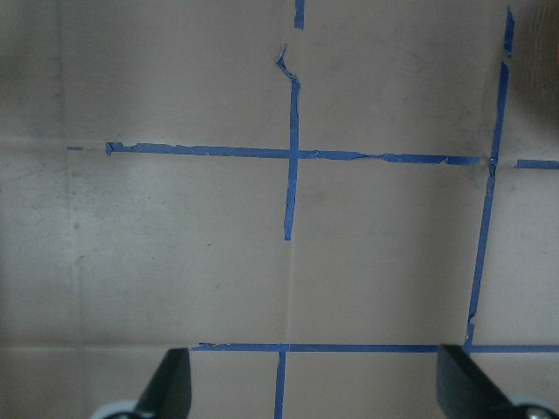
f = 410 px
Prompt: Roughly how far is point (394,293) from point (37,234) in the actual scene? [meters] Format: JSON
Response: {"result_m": 0.424}

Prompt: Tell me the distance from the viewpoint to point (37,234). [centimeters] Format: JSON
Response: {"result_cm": 46.0}

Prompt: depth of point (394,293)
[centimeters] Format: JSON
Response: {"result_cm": 50.1}

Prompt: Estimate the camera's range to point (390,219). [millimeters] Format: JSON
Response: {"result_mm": 483}

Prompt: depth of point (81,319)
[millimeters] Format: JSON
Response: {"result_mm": 482}

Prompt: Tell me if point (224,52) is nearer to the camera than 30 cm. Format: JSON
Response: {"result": false}

